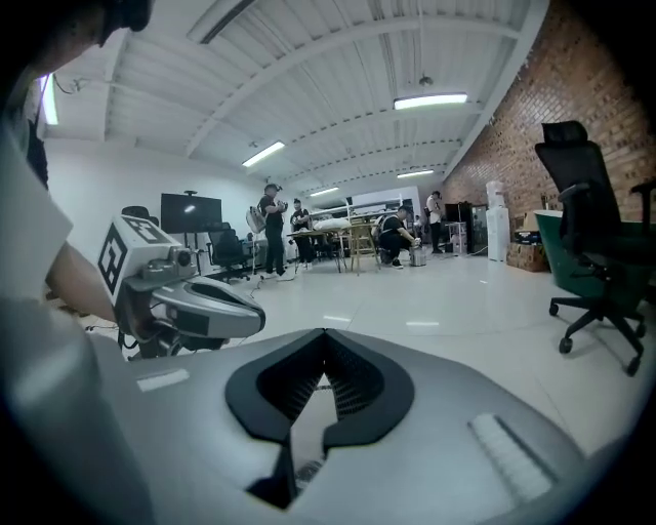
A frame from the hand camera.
> Between the surface at (417, 271) and the surface at (354, 122), what's closest to the camera?
The surface at (417, 271) is nearer the lens.
> Between the surface at (422, 310) and the surface at (228, 145), what's closest to the camera?
The surface at (422, 310) is nearer the lens.
> Between the surface at (361, 146) and the surface at (403, 228), what's closest to the camera?
The surface at (403, 228) is nearer the lens.
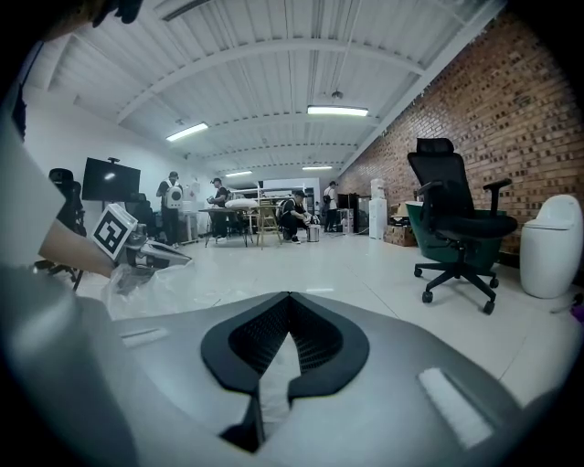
> Between the surface at (228, 159) and the surface at (295, 253), what's closest to the camera?
The surface at (295, 253) is nearer the lens.
> Between the surface at (380, 137) and the surface at (348, 248), what's closest to the camera?
The surface at (348, 248) is nearer the lens.
> Between the surface at (359, 137) and the surface at (332, 288), what's closest to the camera?
The surface at (332, 288) is nearer the lens.
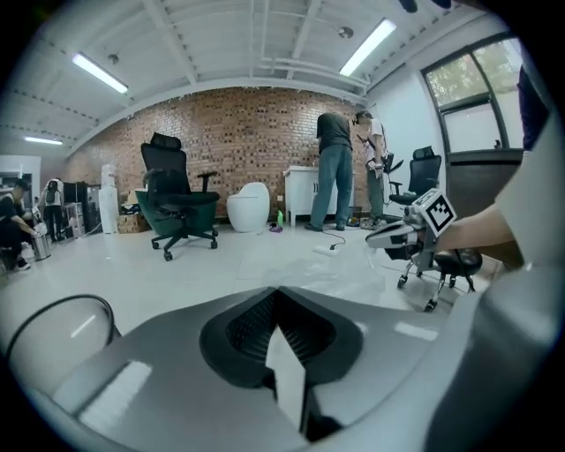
> Between the surface at (320, 230) and the surface at (264, 161), what's closest to the camera?
The surface at (320, 230) is nearer the lens.
> Between the surface at (244, 188) and the surface at (295, 240), what's closest to the camera?
The surface at (295, 240) is nearer the lens.
> Between the surface at (221, 231) and the surface at (277, 214), what's closest to the camera?
The surface at (221, 231) is nearer the lens.
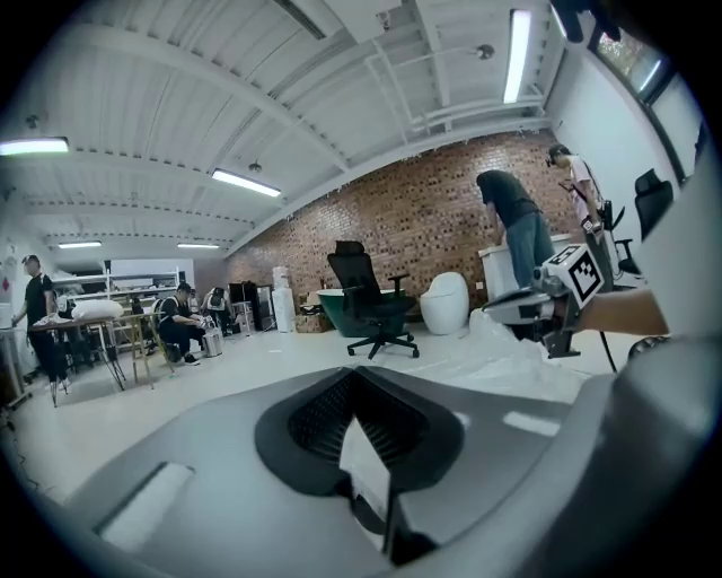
> Between the surface at (274, 156) and the surface at (357, 305), what's closest to the camera?
The surface at (357, 305) is nearer the lens.
> Between the surface at (439, 325) and the surface at (281, 180), what's closest to the camera?
The surface at (439, 325) is nearer the lens.
